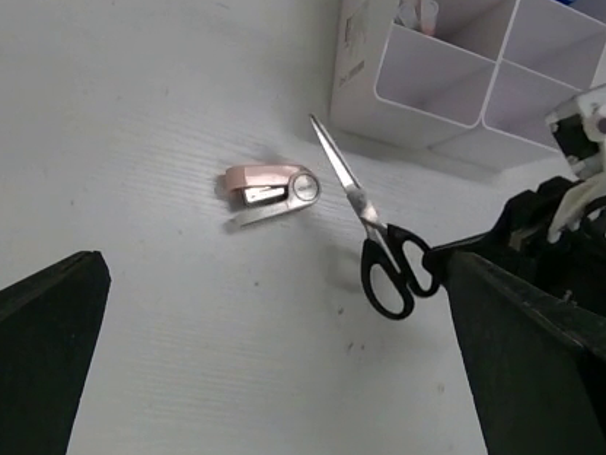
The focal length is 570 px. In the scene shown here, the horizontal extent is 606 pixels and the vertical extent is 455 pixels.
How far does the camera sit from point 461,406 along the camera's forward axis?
1.547 ft

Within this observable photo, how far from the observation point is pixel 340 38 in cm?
47.0

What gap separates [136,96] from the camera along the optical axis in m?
0.398

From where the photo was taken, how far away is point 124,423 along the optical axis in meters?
0.365

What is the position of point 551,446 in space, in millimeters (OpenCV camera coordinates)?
(40, 35, 92)

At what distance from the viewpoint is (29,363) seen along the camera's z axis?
4.29 inches

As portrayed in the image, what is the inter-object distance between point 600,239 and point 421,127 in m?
0.169

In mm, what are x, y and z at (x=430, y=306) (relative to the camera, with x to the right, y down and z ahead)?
(105, 65, 473)

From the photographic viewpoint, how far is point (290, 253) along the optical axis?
429 millimetres

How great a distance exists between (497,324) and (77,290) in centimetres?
9.3

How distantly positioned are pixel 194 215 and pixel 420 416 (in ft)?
0.775

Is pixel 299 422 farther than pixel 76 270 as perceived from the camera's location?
Yes

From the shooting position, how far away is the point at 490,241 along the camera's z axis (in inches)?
13.55

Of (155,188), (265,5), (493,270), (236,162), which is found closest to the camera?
(493,270)

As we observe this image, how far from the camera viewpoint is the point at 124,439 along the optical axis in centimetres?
36.3

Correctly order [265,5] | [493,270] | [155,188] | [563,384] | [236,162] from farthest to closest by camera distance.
1. [265,5]
2. [236,162]
3. [155,188]
4. [493,270]
5. [563,384]

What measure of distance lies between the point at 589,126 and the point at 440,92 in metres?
0.205

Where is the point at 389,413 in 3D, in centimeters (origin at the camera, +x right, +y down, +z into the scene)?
(6.6, 14.2, 44.3)

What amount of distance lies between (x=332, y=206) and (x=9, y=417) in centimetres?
36.0

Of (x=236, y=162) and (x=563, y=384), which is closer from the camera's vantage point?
(x=563, y=384)

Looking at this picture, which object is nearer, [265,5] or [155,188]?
[155,188]

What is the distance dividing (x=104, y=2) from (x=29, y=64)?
7.1 centimetres

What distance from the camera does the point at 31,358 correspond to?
0.110m
